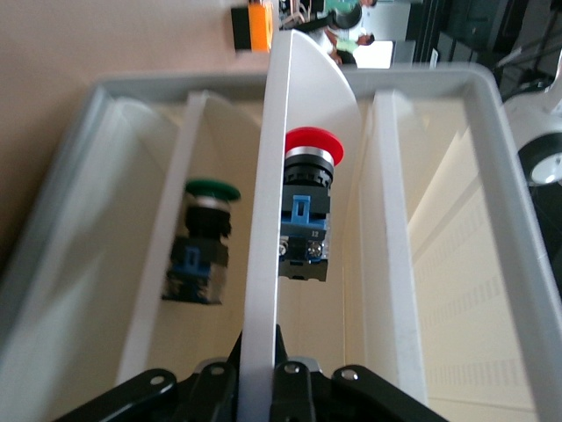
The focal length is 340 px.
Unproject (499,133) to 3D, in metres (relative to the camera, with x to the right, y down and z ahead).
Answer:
(0.134, -0.051, 0.210)

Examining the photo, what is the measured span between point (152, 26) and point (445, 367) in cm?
41.6

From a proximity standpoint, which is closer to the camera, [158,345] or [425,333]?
[158,345]

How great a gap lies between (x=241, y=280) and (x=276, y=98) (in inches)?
5.16

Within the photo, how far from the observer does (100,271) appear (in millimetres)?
238

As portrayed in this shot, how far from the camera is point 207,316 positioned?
9.59 inches

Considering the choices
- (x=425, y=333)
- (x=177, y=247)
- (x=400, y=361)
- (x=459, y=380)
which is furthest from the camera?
(x=425, y=333)

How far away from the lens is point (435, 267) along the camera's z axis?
0.294 metres

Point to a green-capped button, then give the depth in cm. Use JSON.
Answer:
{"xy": [200, 242], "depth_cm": 20.8}

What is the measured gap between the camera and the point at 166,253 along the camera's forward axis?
0.633 ft

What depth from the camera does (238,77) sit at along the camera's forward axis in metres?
0.244

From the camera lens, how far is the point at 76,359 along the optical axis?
215 millimetres

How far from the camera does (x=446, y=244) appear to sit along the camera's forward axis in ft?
0.901

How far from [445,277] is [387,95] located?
15.0 centimetres

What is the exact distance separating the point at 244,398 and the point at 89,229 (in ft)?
0.554

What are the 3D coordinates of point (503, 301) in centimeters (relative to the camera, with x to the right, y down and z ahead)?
(12.9, 5.1, 19.8)

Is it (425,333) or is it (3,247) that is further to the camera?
(425,333)

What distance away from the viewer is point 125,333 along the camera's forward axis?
270 mm
